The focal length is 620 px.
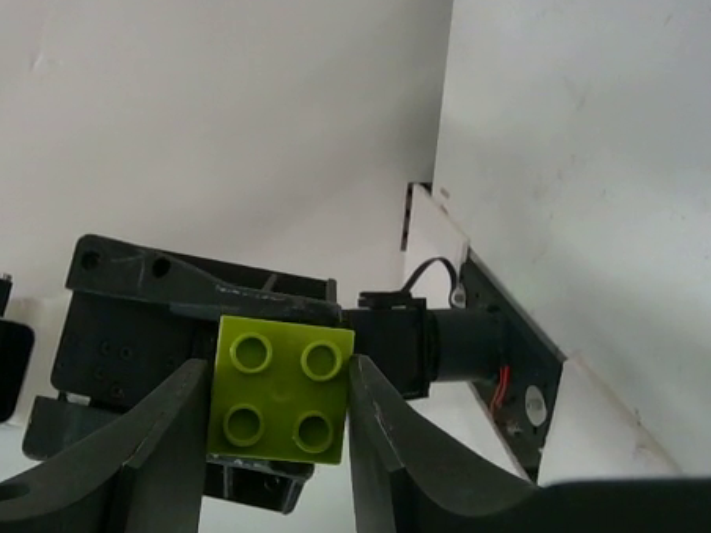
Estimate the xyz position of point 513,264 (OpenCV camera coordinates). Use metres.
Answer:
(0.127, -0.001, 0.516)

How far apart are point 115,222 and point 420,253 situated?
0.37 m

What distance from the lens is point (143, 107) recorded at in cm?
68.3

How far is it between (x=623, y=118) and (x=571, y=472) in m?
0.23

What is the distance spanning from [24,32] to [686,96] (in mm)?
609

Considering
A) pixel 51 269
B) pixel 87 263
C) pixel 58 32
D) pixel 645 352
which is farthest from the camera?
pixel 51 269

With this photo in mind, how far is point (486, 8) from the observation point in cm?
56.5

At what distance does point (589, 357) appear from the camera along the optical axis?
407 mm

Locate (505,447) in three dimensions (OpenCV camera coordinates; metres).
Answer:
(0.125, 0.152, 0.528)

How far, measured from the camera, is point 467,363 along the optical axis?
508 mm

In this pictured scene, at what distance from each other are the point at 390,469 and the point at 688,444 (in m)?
0.29

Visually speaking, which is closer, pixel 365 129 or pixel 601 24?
pixel 601 24

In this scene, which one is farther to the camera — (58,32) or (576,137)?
(58,32)

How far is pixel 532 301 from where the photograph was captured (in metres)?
0.49

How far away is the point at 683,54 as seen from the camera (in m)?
0.32

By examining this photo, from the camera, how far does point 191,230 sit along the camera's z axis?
2.479 feet

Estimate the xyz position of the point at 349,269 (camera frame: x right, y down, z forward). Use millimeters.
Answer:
(-9, 5, 833)

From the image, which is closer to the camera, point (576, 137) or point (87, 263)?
point (87, 263)

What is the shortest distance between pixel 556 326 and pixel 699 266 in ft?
0.48

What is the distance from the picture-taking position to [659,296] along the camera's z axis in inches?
13.41

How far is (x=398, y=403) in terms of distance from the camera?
109 millimetres

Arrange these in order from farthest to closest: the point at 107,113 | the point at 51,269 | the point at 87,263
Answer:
the point at 51,269, the point at 107,113, the point at 87,263

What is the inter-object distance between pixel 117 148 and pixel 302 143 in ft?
0.71
